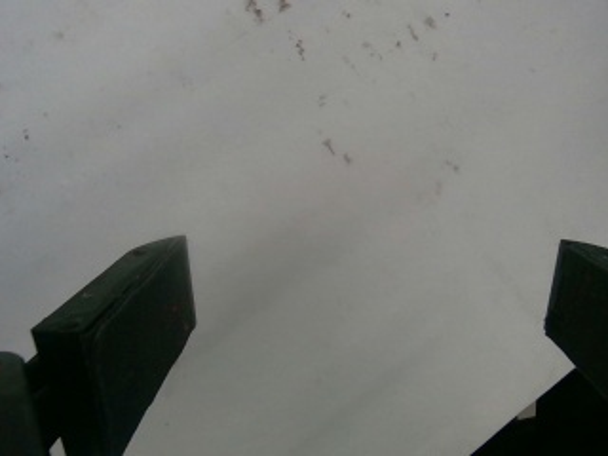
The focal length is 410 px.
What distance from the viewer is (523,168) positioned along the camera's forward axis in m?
0.199

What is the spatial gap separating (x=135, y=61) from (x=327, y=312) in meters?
0.128

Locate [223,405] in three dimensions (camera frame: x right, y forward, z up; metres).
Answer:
(-0.033, 0.173, -0.074)

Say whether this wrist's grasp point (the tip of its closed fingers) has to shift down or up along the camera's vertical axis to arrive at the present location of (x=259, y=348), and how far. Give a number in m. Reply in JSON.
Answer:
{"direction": "down", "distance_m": 0.044}

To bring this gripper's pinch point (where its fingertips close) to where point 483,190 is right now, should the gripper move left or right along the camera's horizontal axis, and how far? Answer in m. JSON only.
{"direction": "right", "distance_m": 0.070}

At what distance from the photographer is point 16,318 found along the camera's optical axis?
162 millimetres

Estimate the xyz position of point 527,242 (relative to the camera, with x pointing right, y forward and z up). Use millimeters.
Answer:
(111, 199, -7)

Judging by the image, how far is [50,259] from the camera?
0.162 metres

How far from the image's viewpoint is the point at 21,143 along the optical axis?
0.160 m

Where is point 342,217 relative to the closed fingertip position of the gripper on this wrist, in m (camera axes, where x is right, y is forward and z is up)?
(0.000, 0.066, 0.011)

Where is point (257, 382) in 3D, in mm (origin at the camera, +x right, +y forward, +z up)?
(-19, 175, -66)

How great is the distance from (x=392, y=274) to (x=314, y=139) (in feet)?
0.225

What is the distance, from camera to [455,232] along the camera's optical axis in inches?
7.44

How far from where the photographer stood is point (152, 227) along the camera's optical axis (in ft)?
0.550

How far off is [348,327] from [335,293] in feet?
0.055

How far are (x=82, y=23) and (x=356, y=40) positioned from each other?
109 millimetres

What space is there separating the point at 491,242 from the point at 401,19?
110 millimetres

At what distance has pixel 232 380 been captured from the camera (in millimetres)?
174

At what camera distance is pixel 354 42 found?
175 mm

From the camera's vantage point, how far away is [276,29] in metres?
0.171

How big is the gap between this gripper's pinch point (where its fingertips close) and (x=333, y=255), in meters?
0.066

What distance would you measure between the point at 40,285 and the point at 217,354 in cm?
7.3
